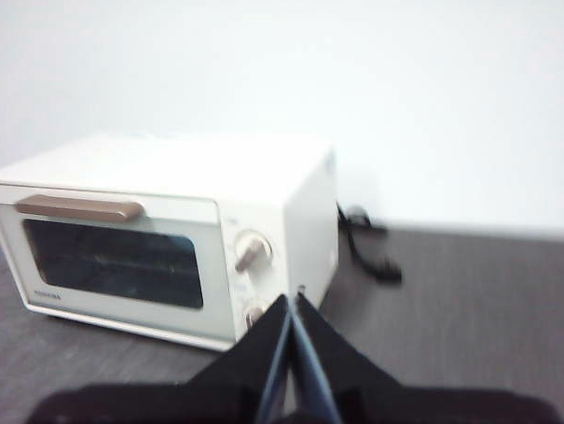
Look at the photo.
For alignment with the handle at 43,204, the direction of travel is left.
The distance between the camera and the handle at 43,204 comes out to 0.42 m.
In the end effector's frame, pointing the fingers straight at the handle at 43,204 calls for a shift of 0.25 m to the left and 0.06 m down.
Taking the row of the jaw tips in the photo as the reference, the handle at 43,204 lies above it.
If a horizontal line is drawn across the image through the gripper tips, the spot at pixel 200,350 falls below it.
